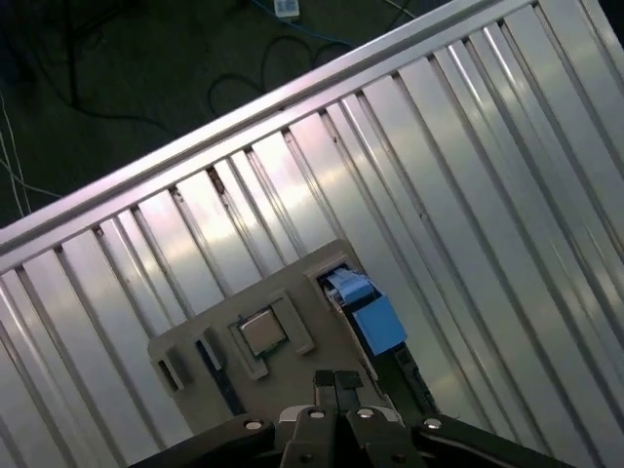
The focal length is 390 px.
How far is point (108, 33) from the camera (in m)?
1.183
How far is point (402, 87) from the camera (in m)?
0.376
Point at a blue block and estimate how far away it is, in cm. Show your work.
Position in the image: (380, 326)
Edge pixels: (369, 304), (391, 346)
Span in the image = √((391 − 369)² + (346 − 304)²) = 47 px
True span ≈ 2.6 cm
Depth = focal length × true span ÷ span in the image = 390 × 2.6 ÷ 47 = 21.6 cm
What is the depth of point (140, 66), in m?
1.188
